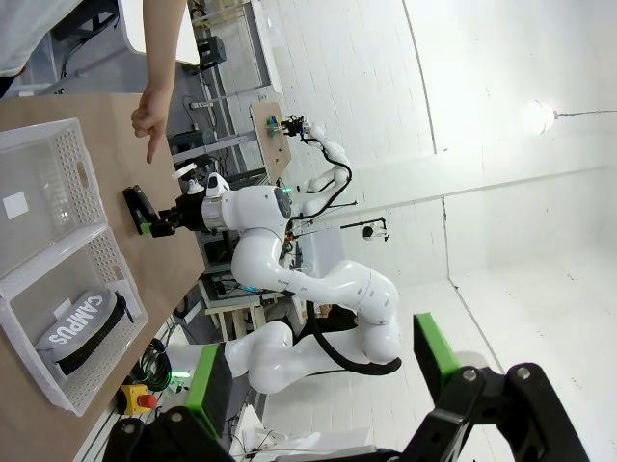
In this picture, how far from the camera is the grey pouch located at <84, 328>? A rough figure will do. Looks like 0.5 meters.
Tell me how far into the scene point <319, 405> sits, measured from the camera. A rough figure will do. That's 3.0 meters.
Give the depth of point <522, 85> relative to the camera. A rough figure will do. 3.4 meters or so.
Which has more distance from the camera: point <114, 372> or point <472, 124>? It would be point <472, 124>.
What's the depth to point <308, 77>? A rough figure will do. Roughly 3.7 meters.
What's nearer the camera in this picture, point <177, 249> or point <264, 198>? Point <264, 198> is in front.
How far from point <472, 124> is the grey pouch located at <84, 328>? A rough figure will do. Looks like 4.2 meters.
